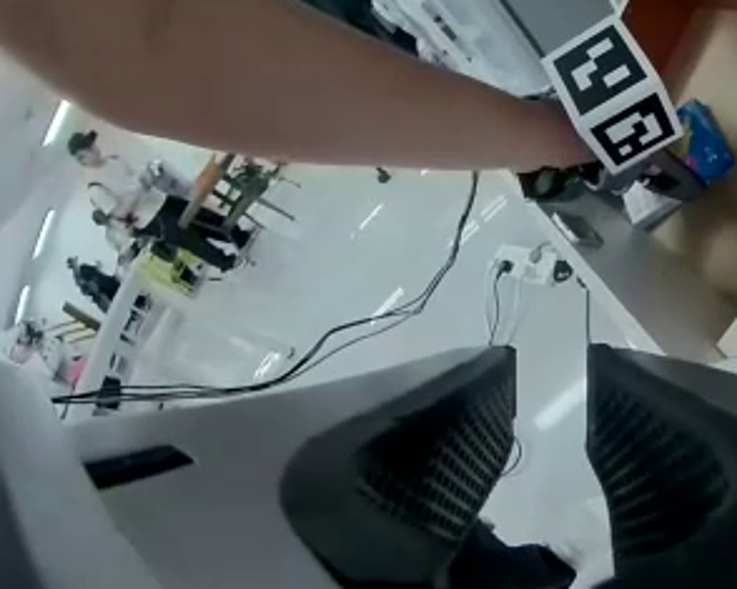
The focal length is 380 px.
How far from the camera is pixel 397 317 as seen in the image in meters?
1.582

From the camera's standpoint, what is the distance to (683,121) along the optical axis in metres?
0.260

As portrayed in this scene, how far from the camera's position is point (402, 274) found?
1.660m

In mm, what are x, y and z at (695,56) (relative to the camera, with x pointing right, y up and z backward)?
(351, 255, -253)

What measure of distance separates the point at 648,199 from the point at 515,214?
92.4 centimetres

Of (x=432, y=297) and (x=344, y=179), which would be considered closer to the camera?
(x=432, y=297)

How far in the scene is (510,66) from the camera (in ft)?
2.508

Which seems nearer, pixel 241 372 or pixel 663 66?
pixel 663 66

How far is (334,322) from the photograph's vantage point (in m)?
2.003

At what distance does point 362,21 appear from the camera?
5.196 ft

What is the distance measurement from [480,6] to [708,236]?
2.096 ft

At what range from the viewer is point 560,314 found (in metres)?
0.940

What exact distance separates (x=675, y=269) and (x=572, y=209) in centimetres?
12.0

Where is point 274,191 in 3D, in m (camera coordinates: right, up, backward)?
(-1.026, 1.019, -4.210)

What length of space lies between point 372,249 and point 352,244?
245mm

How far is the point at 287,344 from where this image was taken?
2372 millimetres

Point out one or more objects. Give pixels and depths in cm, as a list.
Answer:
- box (708, 146): 23.7 cm

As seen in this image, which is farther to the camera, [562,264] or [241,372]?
[241,372]
